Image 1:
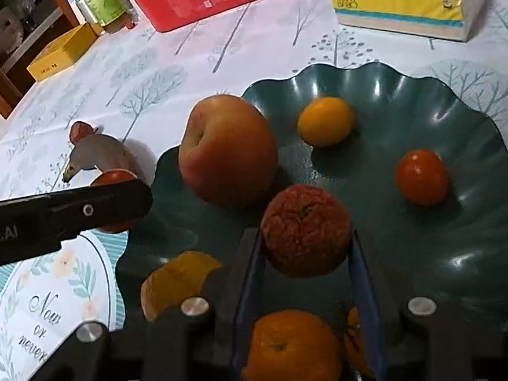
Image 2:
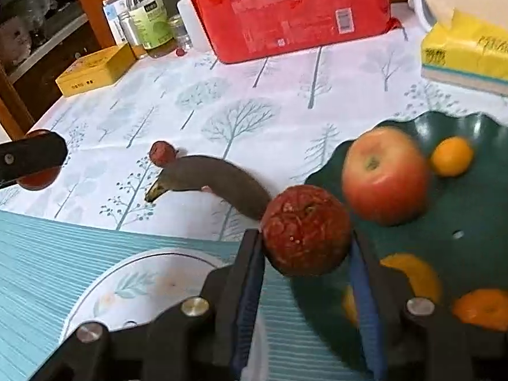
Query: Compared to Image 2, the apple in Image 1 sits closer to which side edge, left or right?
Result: left
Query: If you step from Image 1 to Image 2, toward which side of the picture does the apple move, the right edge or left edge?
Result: right edge
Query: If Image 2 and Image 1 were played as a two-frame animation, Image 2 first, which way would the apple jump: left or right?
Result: left
